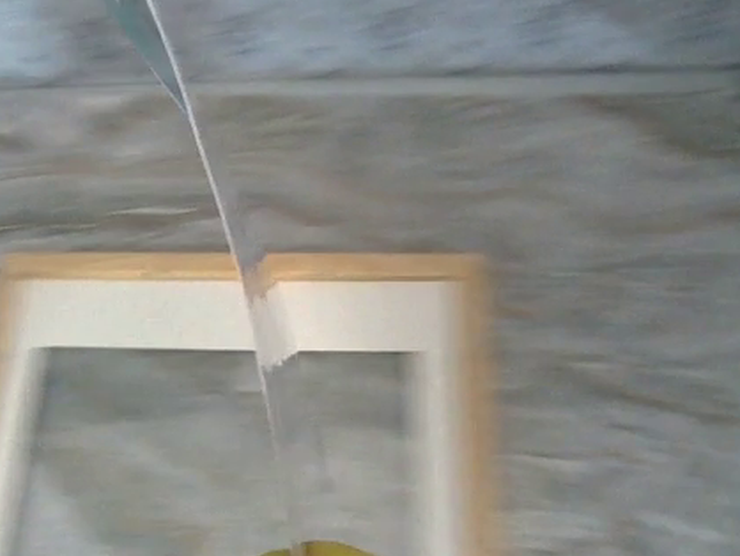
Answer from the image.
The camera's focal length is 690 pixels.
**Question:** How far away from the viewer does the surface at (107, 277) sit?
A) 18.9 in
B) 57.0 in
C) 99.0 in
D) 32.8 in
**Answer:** A

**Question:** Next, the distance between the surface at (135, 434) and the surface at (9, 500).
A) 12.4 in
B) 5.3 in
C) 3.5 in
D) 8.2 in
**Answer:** C

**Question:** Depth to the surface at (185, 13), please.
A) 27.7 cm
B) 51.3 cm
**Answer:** B

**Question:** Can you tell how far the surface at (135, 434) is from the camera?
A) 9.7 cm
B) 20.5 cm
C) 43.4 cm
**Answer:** C

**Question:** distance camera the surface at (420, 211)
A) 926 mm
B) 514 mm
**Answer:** B

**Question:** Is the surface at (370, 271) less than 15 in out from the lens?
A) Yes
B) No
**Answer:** B

